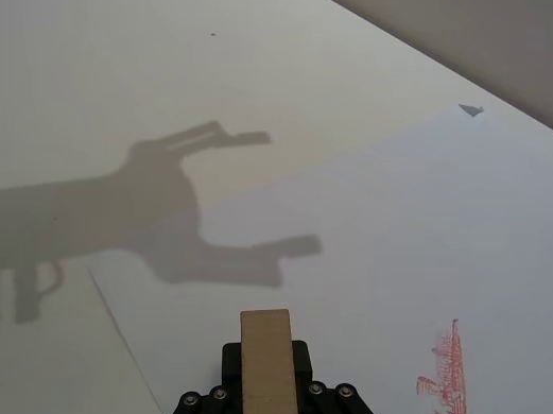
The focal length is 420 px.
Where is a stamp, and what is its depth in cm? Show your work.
Position in the image: (270, 373)
Opposite edges: (242, 376), (294, 375)
Apparent span = √((294 − 242)² + (376 − 375)²) = 52 px
Actual span ≈ 1.7 cm
Distance = focal length × actual span / apparent span = 420 × 1.7 / 52 = 13.7 cm
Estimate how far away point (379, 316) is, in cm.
19.1
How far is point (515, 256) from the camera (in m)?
0.21
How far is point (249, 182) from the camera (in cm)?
22.8
